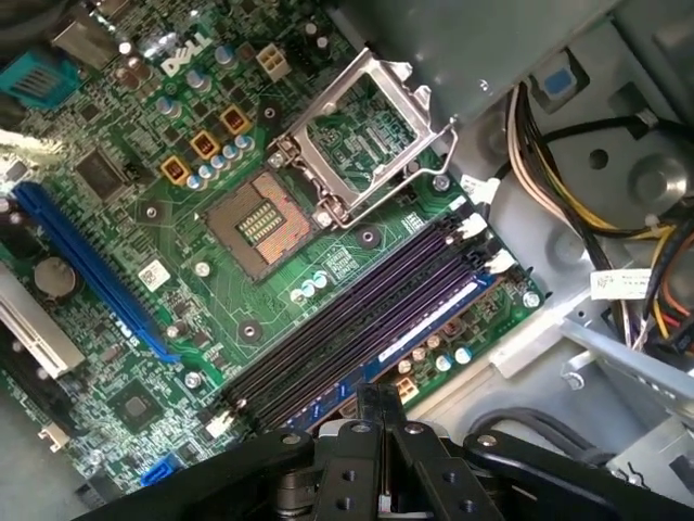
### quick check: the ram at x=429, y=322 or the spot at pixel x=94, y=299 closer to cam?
The ram at x=429, y=322.

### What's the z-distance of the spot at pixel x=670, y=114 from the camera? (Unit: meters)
0.21 meters.

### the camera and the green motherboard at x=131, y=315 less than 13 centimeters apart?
No.

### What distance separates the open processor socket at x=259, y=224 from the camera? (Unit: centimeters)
21 centimeters.

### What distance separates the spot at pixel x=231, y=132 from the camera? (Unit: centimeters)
20 centimeters.

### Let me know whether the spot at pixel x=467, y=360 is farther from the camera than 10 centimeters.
Yes.

